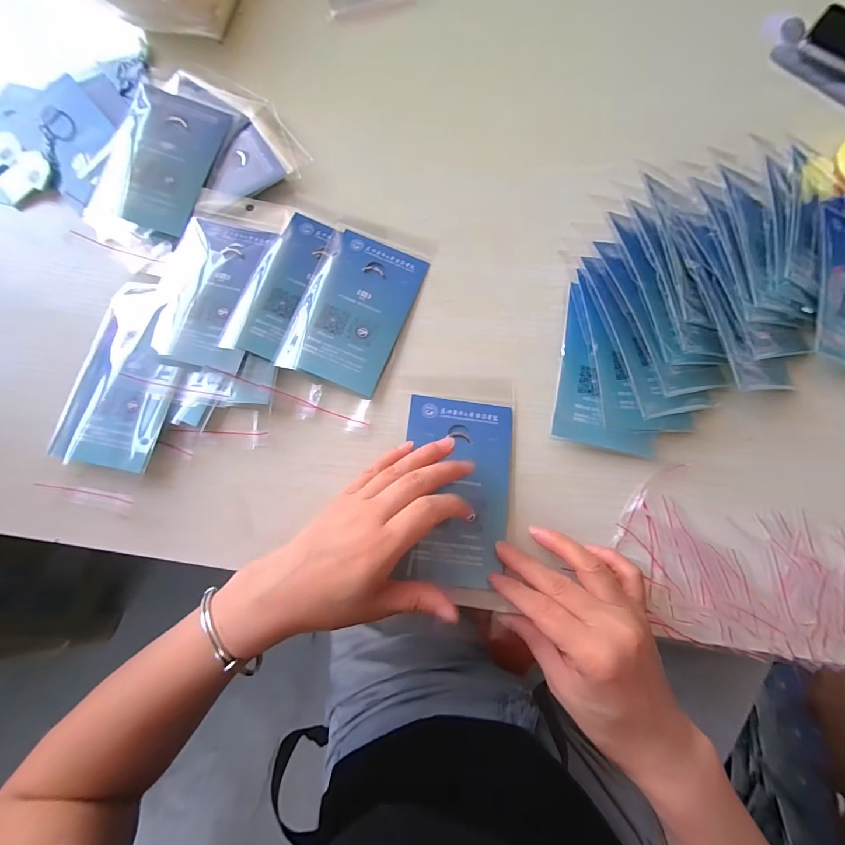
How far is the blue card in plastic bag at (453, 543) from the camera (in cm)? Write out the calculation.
Edges: (450, 379), (441, 588)
True size ~ 15.7 cm
Size in pixels = sqrt((450 - 441)**2 + (588 - 379)**2) = 209 px
Focal length ~ 380 px
Distance = focal length * true size / size in pixels = 380 * 15.7 / 209 = 28.5 cm
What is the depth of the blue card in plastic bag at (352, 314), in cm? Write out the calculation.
Edges: (382, 242), (321, 379)
True size ~ 12.5 cm
Size in pixels = sqrt((382 - 321)**2 + (379 - 242)**2) = 150 px
Distance = focal length * true size / size in pixels = 380 * 12.5 / 150 = 31.7 cm
